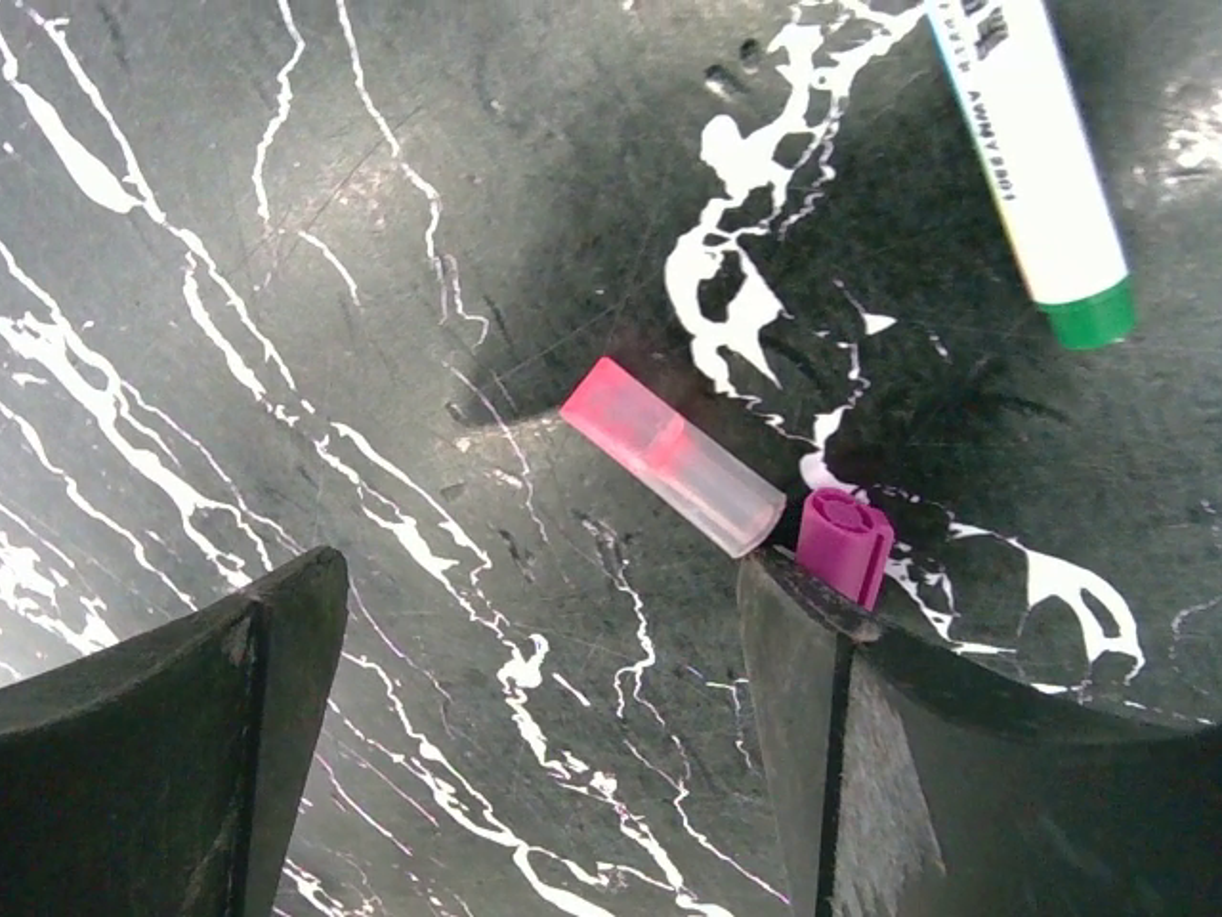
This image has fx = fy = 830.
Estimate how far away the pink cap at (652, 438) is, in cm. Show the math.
Real size ~ 3.9 cm
Opposite edges: (583, 382), (766, 532)
Size in pixels = sqrt((766 - 583)**2 + (532 - 382)**2) = 237 px
Depth = focal length * real size / size in pixels = 830 * 3.9 / 237 = 13.7 cm
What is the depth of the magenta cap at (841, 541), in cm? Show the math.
Real size ~ 1.5 cm
Opposite edges: (802, 520), (885, 566)
Size in pixels = sqrt((885 - 802)**2 + (566 - 520)**2) = 95 px
Depth = focal length * real size / size in pixels = 830 * 1.5 / 95 = 13.1 cm
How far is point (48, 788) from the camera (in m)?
0.065
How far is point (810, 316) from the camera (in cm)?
12.1
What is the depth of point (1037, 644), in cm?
13.9
